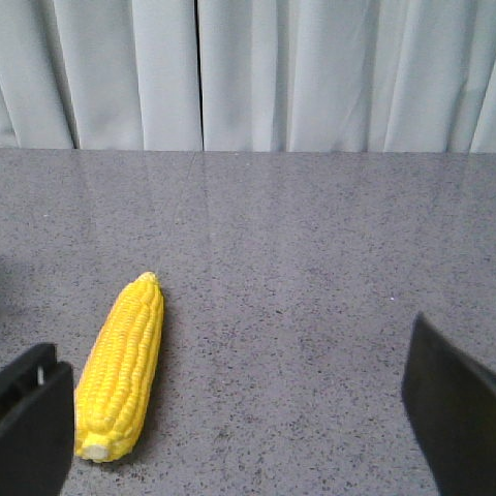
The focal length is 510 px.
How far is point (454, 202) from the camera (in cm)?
62.1
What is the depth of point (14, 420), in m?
0.091
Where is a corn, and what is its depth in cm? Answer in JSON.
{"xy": [112, 393], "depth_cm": 32.9}
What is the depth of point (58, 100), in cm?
74.3
